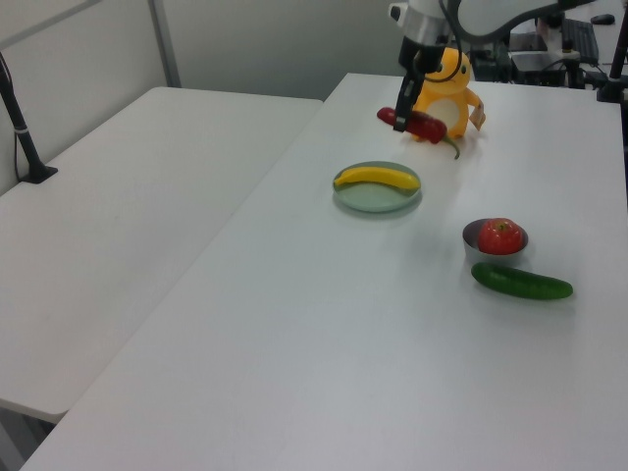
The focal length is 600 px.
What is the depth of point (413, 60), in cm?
104.1
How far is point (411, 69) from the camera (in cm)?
105.1
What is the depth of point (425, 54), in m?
1.028
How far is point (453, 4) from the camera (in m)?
0.881
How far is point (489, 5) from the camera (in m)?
0.851
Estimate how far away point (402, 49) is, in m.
1.052
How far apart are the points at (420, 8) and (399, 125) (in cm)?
22.4
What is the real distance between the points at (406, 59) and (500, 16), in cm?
21.9
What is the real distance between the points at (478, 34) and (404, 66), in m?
0.194
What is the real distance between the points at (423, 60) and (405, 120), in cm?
12.8
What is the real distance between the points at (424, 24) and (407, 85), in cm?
11.2
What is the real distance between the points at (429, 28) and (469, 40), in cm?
10.8
